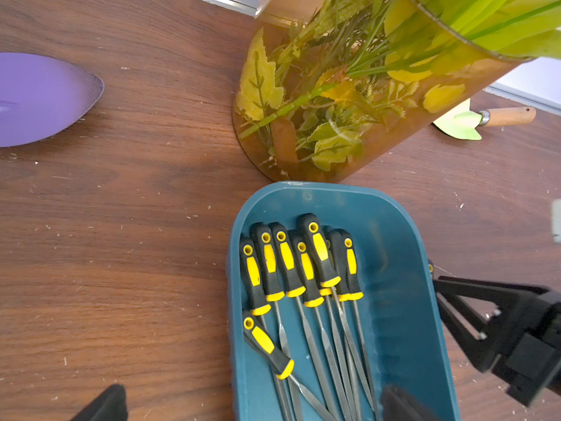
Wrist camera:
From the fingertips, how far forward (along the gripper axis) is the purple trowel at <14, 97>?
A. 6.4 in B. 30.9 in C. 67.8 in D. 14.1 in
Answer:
A
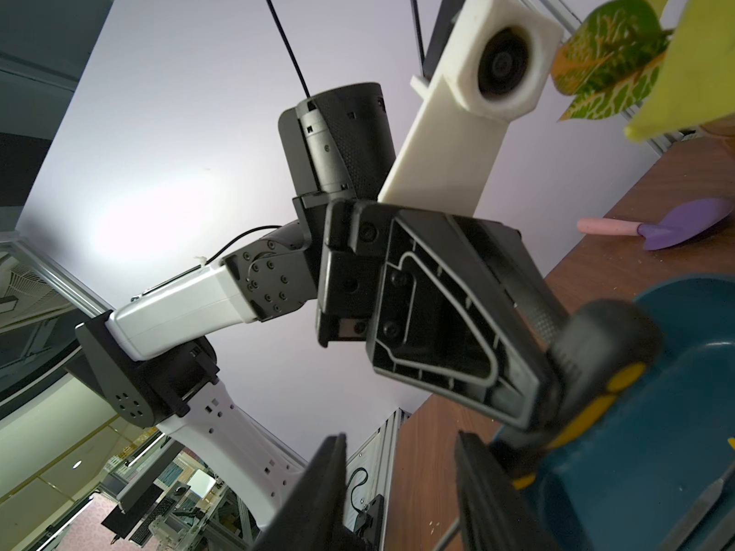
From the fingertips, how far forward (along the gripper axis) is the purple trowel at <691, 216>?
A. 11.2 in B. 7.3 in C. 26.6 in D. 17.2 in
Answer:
A
